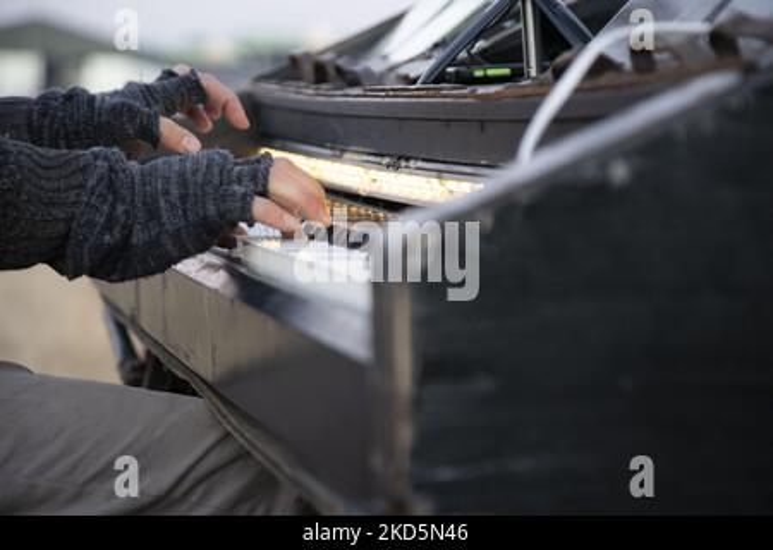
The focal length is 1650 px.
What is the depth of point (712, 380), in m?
1.60
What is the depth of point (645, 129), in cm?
151.3
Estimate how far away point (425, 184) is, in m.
2.35
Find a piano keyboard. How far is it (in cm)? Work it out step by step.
Pixel: (315, 258)
Opposite edges: (236, 255), (368, 260)
Size in pixels = sqrt((368 - 236)**2 + (260 - 255)**2) = 132 px
True size ~ 15.0 cm
Depth = focal length * true size / size in pixels = 1650 * 15.0 / 132 = 187.5 cm
